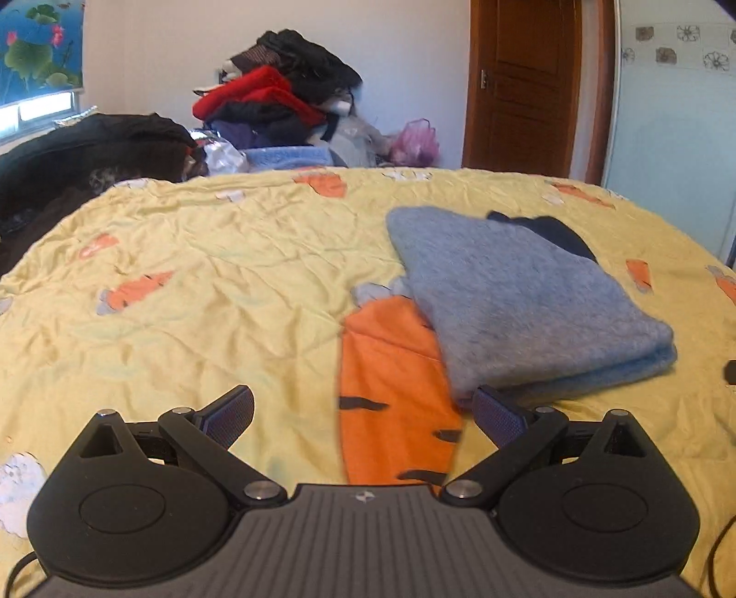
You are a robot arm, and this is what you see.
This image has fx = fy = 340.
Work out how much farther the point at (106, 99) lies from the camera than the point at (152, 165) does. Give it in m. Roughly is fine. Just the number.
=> 1.05
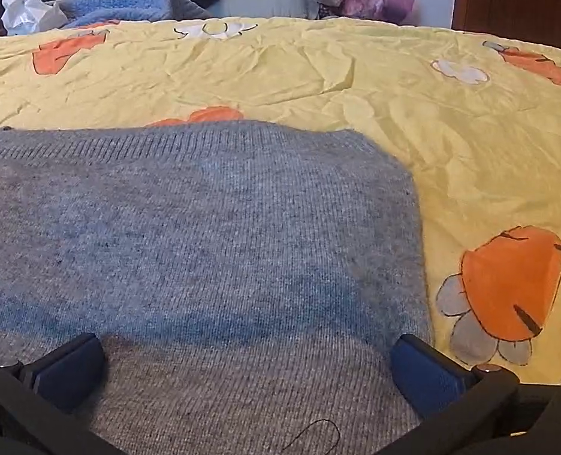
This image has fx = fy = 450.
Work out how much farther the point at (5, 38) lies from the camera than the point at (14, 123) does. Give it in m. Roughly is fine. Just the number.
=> 0.28
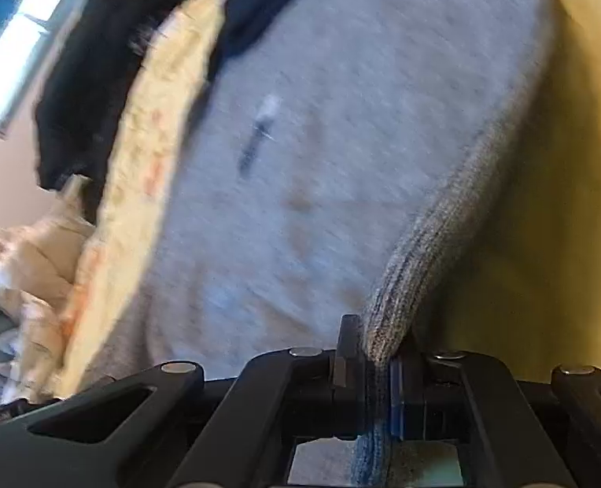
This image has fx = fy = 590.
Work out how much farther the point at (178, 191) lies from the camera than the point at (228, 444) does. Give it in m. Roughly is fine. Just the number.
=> 0.46
